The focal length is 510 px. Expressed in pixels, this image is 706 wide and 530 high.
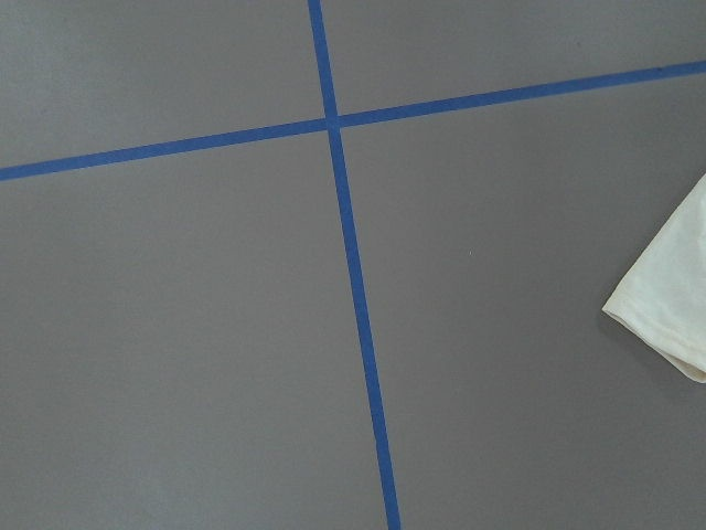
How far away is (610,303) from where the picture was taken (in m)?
0.398

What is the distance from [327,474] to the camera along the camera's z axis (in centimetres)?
39.9

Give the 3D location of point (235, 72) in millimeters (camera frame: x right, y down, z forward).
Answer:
(-94, -156, 409)

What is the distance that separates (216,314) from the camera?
404mm

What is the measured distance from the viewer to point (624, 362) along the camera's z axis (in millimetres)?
399

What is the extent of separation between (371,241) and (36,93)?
293 mm

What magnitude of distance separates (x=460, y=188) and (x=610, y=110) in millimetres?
134

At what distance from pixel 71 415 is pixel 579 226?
42.6 cm

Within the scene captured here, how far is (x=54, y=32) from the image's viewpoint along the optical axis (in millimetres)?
411

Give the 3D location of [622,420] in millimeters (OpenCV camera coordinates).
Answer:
(209, 118, 398)

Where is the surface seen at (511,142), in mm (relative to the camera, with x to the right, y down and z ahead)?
(125, -99, 406)

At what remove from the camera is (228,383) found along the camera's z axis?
40.2 cm

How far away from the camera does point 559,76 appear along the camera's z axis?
0.407 m

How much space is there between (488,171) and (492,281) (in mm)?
86

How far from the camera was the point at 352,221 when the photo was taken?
40.5 centimetres

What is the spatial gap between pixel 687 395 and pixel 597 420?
0.073 meters

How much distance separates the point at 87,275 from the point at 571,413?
1.295 ft

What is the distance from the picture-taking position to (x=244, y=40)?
410mm
